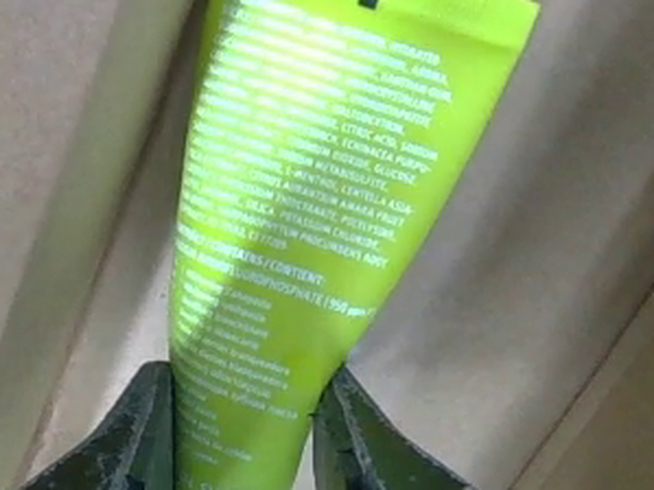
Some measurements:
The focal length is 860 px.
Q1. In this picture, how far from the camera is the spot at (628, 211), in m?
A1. I'd estimate 0.148 m.

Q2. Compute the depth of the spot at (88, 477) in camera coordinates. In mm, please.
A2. 93 mm or so.

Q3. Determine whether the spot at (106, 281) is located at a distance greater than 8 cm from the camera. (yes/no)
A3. Yes

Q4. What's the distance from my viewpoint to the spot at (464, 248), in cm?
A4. Somewhere near 15.1 cm.

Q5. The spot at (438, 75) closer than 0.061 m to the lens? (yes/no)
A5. No

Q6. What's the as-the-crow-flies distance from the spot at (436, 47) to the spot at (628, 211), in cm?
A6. I get 5.3 cm.

